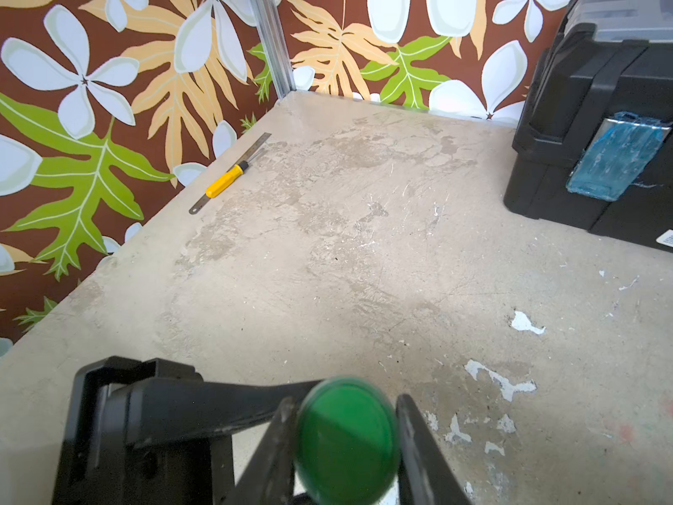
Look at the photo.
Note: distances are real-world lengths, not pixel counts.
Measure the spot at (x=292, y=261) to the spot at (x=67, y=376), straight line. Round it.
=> 12 inches
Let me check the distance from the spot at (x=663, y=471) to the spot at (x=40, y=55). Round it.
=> 30 inches
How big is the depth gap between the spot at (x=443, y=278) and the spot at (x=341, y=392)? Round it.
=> 10 inches
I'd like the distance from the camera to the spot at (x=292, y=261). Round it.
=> 15 inches
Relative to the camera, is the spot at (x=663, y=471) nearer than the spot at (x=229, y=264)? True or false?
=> true
